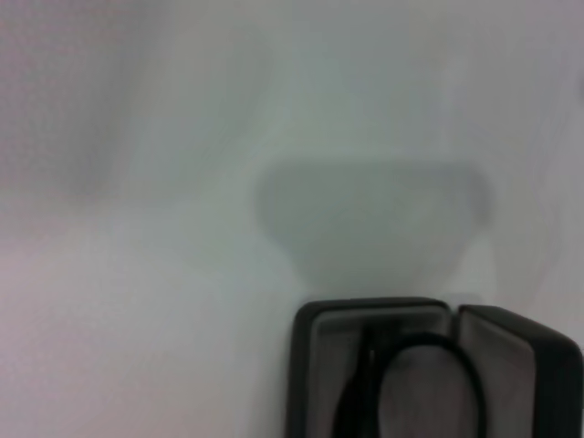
Operator: What is the distance between the camera and the surface at (x=470, y=233) in meters?
Robot: 0.233
Operator: I need to know if the surface at (x=224, y=118) is closer than 0.41 meters to the camera. Yes or no?
Robot: yes
Operator: Camera-to-surface at (x=240, y=270) range in meters?
Robot: 0.195
Operator: How far off is the surface at (x=53, y=33) from whoever took this picture in meters?
Robot: 0.169
Operator: What's the distance from my viewpoint to the surface at (x=61, y=95) in meters?
Robot: 0.170
Operator: What depth does the camera see the surface at (x=255, y=328) at in meters?
Robot: 0.197
